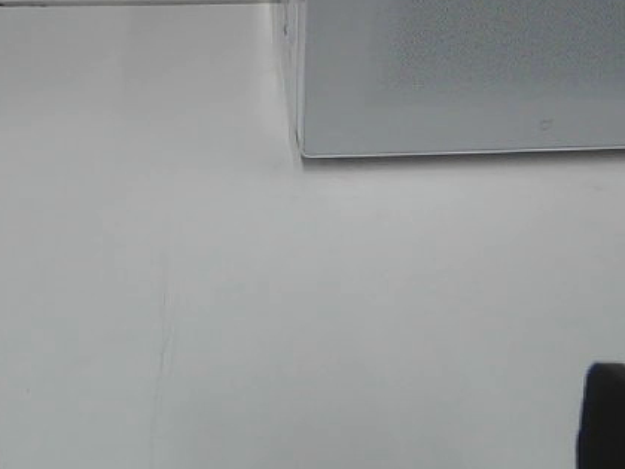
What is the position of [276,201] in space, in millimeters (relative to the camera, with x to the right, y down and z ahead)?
(-27, -24, 533)

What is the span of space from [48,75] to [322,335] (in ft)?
1.163

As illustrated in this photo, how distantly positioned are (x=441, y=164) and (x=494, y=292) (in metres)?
0.124

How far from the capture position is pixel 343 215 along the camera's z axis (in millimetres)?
525

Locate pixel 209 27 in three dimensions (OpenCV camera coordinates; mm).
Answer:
(-96, -192, 686)

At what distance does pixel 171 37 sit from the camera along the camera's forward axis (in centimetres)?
67.3

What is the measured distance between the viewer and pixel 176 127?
1.924 feet

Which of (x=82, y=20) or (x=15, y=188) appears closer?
(x=15, y=188)

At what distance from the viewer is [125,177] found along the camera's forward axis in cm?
54.6

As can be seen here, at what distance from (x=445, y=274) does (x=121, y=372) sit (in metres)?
0.217

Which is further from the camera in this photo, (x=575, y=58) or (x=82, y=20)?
(x=82, y=20)

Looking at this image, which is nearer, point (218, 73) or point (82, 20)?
point (218, 73)

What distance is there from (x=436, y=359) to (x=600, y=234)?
0.162 m

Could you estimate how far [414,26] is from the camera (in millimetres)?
467

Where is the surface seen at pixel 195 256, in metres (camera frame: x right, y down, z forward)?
(-0.079, 0.015, 0.495)

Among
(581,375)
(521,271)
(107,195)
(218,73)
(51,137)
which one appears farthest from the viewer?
(218,73)

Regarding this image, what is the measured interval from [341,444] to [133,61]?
0.401 meters

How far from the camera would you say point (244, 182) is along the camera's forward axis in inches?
21.48

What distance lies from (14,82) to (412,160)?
13.47 inches

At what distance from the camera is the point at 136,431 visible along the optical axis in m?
0.406

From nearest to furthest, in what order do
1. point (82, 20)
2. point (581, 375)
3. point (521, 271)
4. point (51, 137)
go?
point (581, 375) → point (521, 271) → point (51, 137) → point (82, 20)

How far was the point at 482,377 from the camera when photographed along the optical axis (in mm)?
436

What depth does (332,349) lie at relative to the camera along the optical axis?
44.7cm
